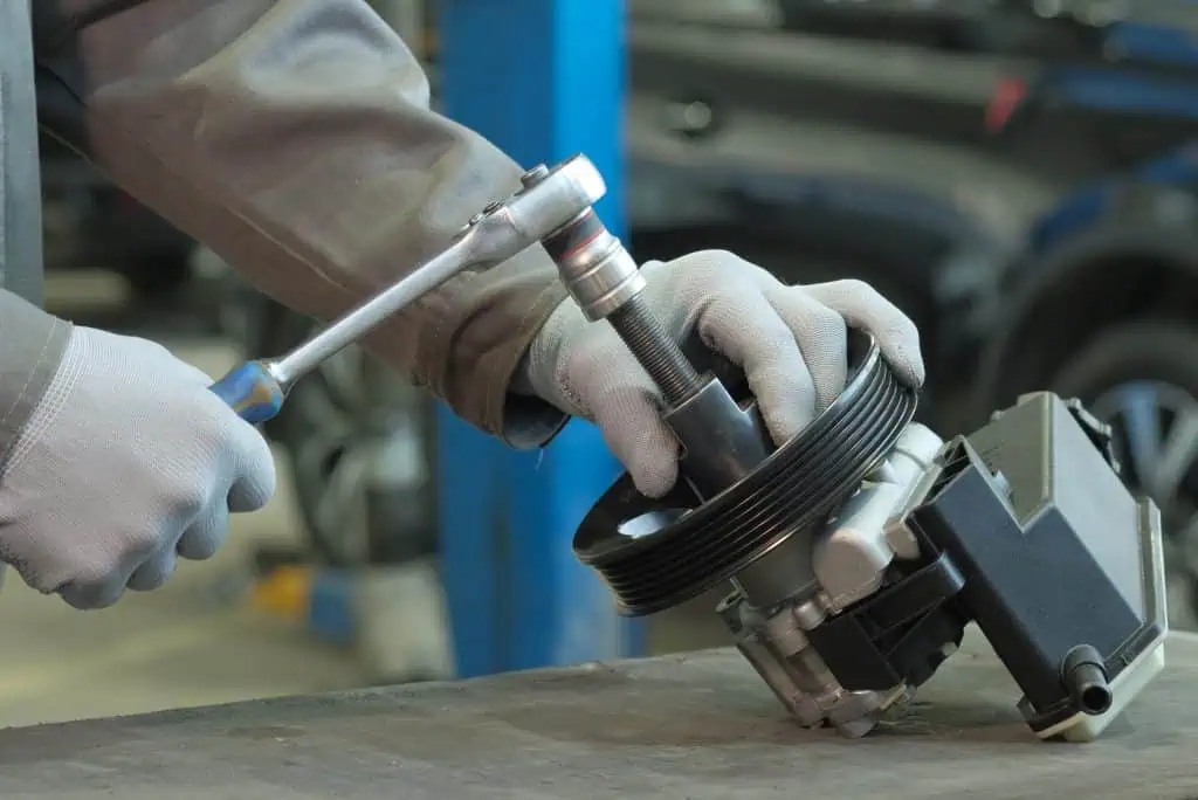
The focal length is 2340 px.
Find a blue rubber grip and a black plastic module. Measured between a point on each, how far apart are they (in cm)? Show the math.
Blue rubber grip: pixel (250, 393), depth ≈ 85.0 cm
Black plastic module: pixel (1014, 569), depth ≈ 85.3 cm
Gap across the image ≈ 28.5 cm
Depth gap = 85.3 - 85.0 = 0.3 cm
Straight-line distance = √(gap across the image² + depth gap²) = √(28.5² + 0.3²) = 28.5 cm
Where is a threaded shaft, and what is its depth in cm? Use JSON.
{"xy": [655, 351], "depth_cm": 85.5}
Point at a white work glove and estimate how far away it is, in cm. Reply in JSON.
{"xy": [728, 326], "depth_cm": 88.4}
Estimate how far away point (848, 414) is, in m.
0.850
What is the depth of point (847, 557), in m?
0.847
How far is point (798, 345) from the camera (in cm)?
88.7
